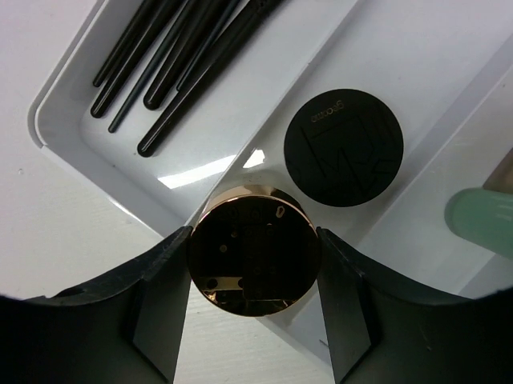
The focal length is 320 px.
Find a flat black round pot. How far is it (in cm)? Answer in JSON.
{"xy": [345, 146], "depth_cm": 16.1}
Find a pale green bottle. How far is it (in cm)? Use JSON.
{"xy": [485, 221], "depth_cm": 15.3}
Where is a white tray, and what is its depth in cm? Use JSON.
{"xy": [70, 133], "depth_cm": 19.1}
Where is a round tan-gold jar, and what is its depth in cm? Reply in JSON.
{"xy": [253, 249], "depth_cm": 13.1}
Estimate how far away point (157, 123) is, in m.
0.19
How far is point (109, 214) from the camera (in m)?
0.21
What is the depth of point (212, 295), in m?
0.13
